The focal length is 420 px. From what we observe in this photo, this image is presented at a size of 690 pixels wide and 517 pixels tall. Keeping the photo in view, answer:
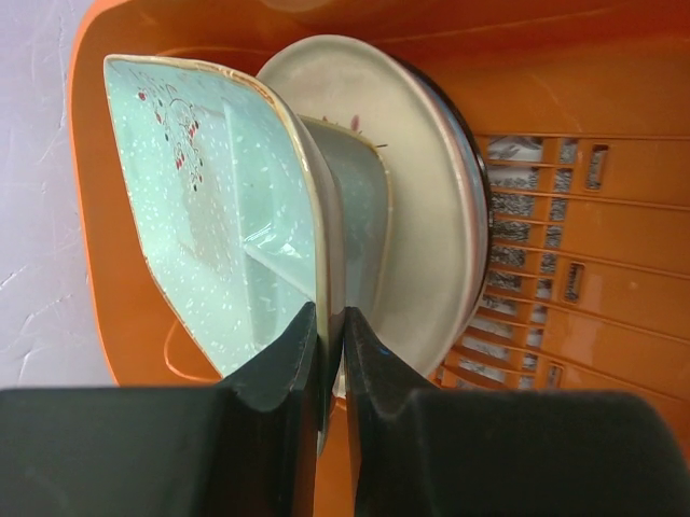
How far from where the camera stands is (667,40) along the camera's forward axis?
18.5 cm

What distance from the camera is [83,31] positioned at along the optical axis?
0.774ft

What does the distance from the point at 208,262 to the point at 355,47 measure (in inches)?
5.32

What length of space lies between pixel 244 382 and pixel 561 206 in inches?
8.45

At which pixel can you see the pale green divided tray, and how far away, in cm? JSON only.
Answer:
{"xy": [204, 214], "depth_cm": 22.5}

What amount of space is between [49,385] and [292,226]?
0.301m

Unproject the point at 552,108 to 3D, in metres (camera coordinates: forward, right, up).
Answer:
(0.224, 0.116, 0.083)

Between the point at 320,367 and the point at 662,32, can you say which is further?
the point at 662,32

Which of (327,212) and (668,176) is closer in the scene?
(327,212)

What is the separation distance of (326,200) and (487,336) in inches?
7.73

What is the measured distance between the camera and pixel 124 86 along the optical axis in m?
0.234

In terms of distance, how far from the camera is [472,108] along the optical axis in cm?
25.2

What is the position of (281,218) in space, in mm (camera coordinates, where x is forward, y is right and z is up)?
(165, -21, 17)

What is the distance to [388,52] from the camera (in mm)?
248

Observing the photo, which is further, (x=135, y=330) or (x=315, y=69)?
(x=135, y=330)

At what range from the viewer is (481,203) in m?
0.186

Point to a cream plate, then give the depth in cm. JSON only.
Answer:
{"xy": [425, 206], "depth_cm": 19.1}

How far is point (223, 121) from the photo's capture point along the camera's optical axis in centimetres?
17.0

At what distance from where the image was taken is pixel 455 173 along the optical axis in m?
0.175
